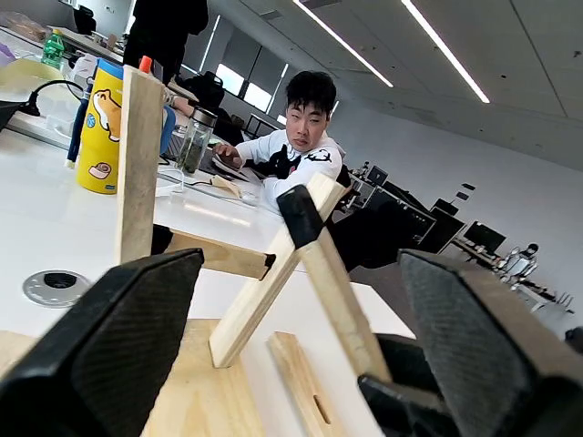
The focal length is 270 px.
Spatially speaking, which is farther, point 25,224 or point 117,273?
point 25,224

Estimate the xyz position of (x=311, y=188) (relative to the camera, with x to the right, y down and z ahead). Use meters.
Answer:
(0.012, -0.046, 0.253)

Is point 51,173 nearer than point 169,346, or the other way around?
point 169,346

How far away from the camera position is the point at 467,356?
6.3cm

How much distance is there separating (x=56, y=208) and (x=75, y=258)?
121 millimetres

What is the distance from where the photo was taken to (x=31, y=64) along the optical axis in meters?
0.85

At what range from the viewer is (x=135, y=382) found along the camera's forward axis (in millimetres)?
61

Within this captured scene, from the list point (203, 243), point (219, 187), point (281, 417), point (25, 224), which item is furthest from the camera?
point (219, 187)

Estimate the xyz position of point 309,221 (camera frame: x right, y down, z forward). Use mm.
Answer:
(8, -12, 188)

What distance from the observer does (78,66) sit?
103.0 centimetres

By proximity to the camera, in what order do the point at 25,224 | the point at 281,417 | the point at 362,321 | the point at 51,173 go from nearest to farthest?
the point at 362,321
the point at 281,417
the point at 25,224
the point at 51,173

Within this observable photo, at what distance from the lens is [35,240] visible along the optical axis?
0.33 meters

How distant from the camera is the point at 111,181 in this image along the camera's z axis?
0.50 m

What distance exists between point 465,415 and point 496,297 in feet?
0.09

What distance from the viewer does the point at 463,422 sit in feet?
0.21

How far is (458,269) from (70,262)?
0.40 m

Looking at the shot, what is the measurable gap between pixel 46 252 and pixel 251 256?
0.853ft

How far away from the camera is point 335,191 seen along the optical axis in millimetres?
233

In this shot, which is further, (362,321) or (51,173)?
(51,173)

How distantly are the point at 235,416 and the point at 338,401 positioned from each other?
0.506 feet

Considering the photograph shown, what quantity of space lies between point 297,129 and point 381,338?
915 millimetres

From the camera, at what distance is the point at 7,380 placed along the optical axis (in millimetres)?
37

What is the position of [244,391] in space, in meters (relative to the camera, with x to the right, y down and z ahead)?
(-0.051, 0.145, 0.264)
